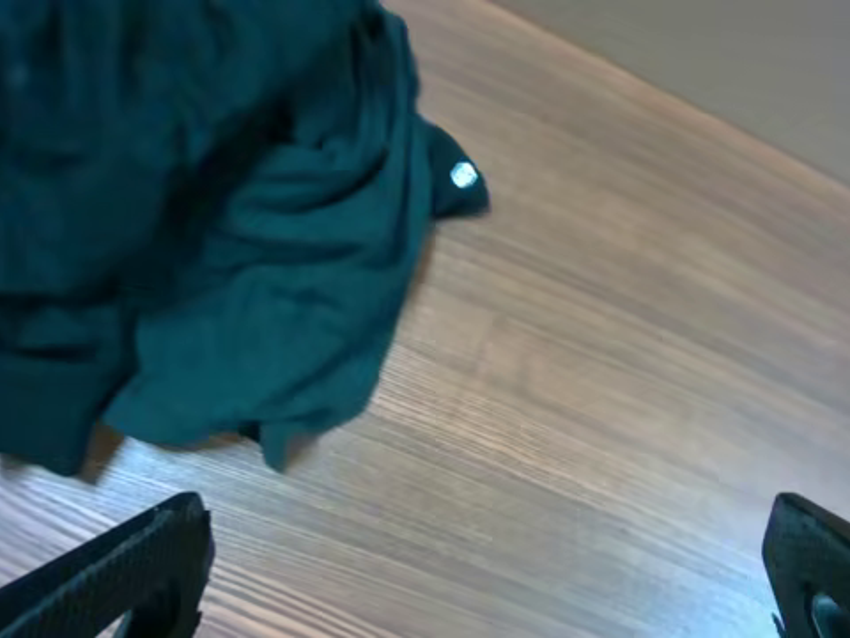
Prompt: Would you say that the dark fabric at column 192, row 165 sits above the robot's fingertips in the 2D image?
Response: Yes.

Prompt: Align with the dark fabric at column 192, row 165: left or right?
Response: Left.

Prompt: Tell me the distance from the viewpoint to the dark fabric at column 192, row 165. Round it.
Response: 31 centimeters.

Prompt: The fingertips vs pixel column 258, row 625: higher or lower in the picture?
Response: Higher.

